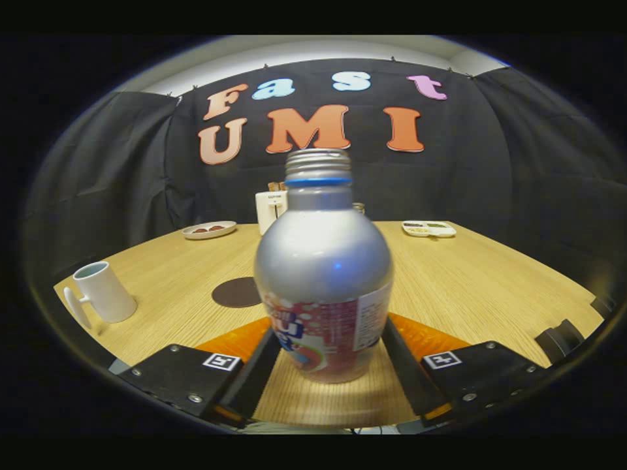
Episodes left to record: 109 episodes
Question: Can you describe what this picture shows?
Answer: A gripper reaches around a silvery bottle on a light wooden table, with a mug, a dark round mat and a few other items nearby and colourful letters on a black curtain behind.

Question: Can you tell how far the dark round coaster at 236,291 is from the camera? Round it.
Answer: It's 13 inches away.

Question: How far back from pixel 449,314 is pixel 268,213 along the optical axis? Round it.
Answer: That's about 17 inches.

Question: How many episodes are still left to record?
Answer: 109 episodes

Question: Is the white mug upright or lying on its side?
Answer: The mug is standing upright.

Question: How far back from the lens is pixel 207,213? Round it.
Answer: Somewhere near 42 inches.

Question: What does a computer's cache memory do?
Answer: It keeps frequently used data close to the processor so it can be reached faster.

